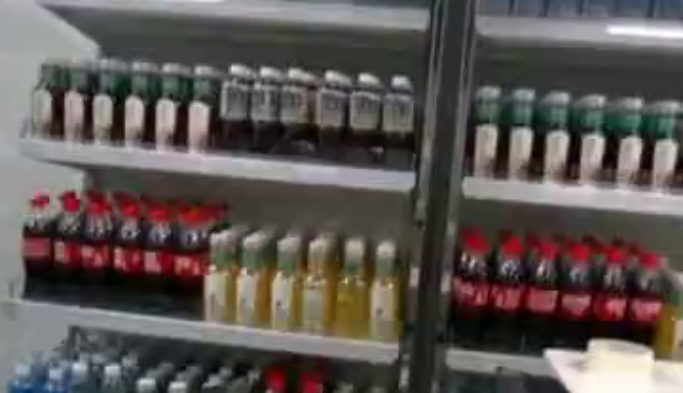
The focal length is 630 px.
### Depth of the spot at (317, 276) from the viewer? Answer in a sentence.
The spot at (317, 276) has a depth from the camera of 1.333 m.

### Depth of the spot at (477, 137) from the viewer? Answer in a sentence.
The spot at (477, 137) has a depth from the camera of 1.304 m.

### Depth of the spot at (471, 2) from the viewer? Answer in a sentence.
The spot at (471, 2) has a depth from the camera of 1.205 m.

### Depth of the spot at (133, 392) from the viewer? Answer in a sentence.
The spot at (133, 392) has a depth from the camera of 1.383 m.

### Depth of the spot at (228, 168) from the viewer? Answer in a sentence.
The spot at (228, 168) has a depth from the camera of 1.359 m.

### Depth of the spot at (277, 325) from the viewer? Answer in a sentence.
The spot at (277, 325) has a depth from the camera of 1.330 m.

